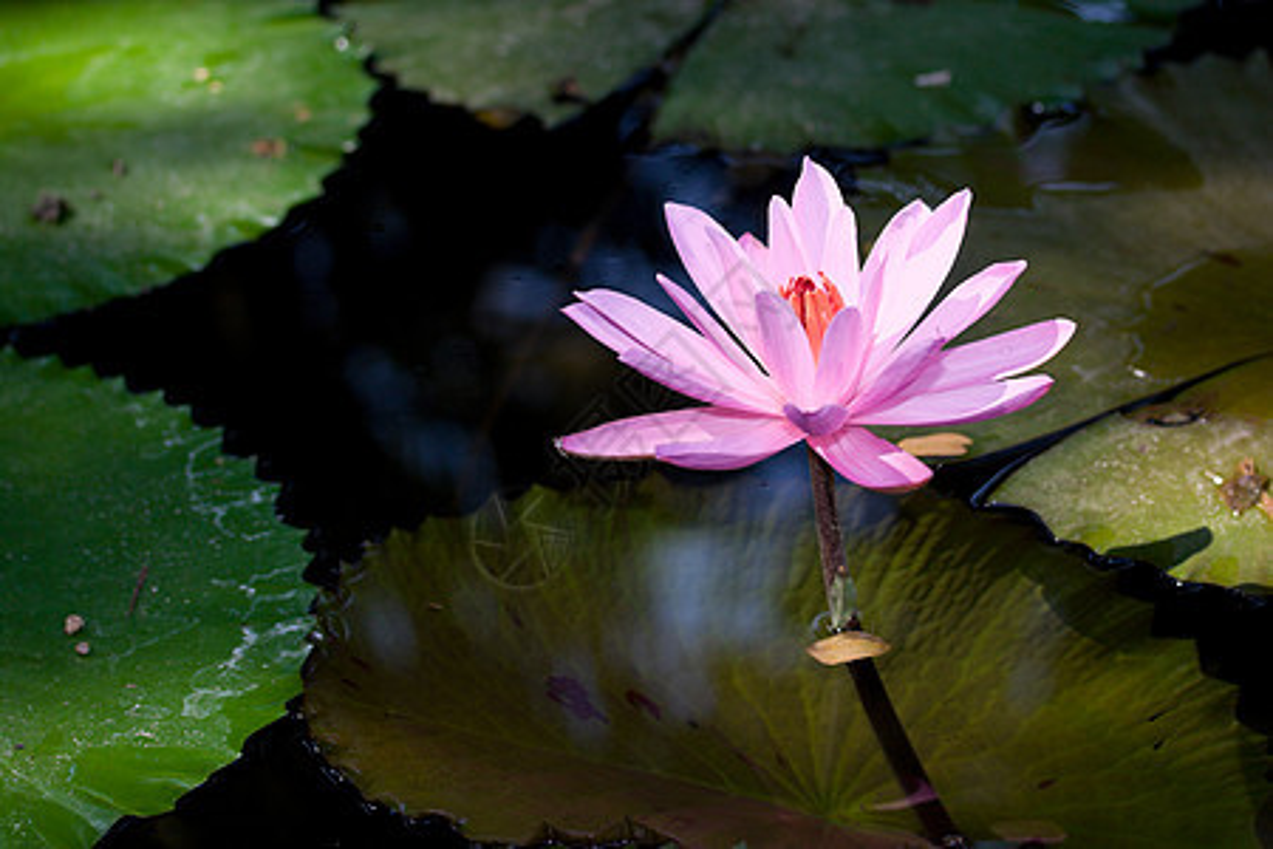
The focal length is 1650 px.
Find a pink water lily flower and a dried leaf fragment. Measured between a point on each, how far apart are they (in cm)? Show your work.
Pink water lily flower: pixel (813, 341), depth ~ 48.4 cm
Dried leaf fragment: pixel (847, 646), depth ~ 50.5 cm
Offset across the image ~ 9.4 cm
Depth offset = 50.5 - 48.4 = 2.1 cm
Distance = sqrt(offset across the image**2 + depth offset**2) = sqrt(9.4**2 + 2.1**2) = 9.6 cm
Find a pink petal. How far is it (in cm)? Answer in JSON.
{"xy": [660, 431], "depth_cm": 48.4}
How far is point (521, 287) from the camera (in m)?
0.748
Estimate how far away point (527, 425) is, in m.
0.662
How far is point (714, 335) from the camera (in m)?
0.486
